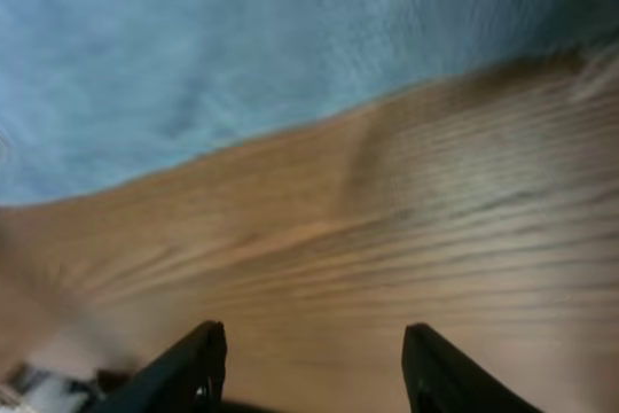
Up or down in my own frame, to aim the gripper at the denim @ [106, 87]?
up
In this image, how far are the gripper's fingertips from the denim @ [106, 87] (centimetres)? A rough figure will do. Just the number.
16
